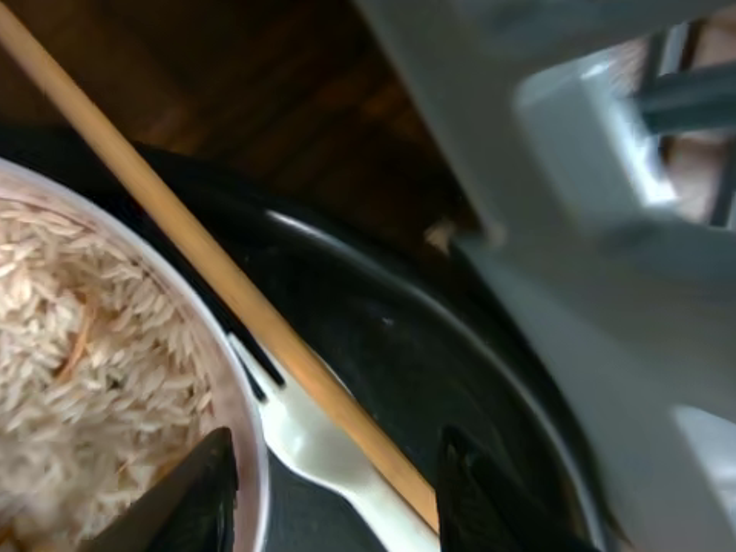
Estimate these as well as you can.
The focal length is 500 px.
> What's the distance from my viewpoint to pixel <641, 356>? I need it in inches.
Approximately 4.2 in.
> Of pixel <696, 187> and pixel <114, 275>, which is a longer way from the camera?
Pixel <696, 187>.
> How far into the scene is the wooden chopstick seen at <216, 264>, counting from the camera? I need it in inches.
Approximately 4.3 in.
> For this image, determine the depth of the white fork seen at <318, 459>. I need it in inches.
Approximately 5.5 in.
